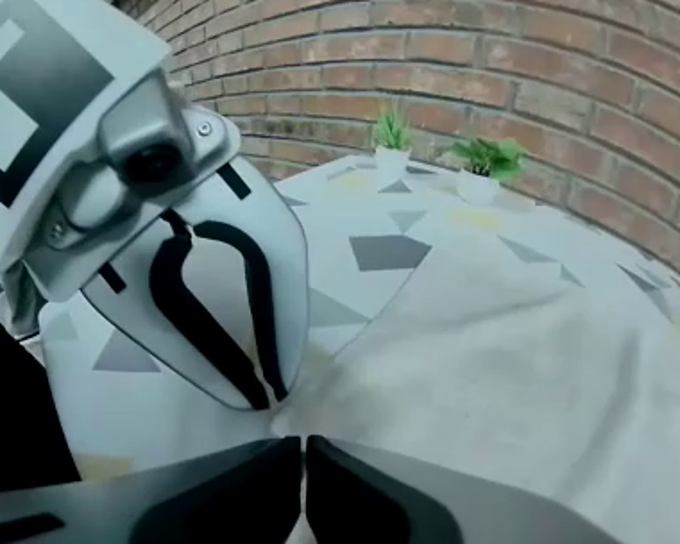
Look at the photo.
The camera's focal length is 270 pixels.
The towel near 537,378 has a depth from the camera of 153 millimeters.
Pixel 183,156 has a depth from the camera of 76 millimeters.
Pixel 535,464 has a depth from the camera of 109 millimeters.
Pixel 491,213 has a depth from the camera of 357 millimeters.
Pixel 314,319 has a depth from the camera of 191 millimeters.
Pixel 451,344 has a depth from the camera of 175 millimeters.
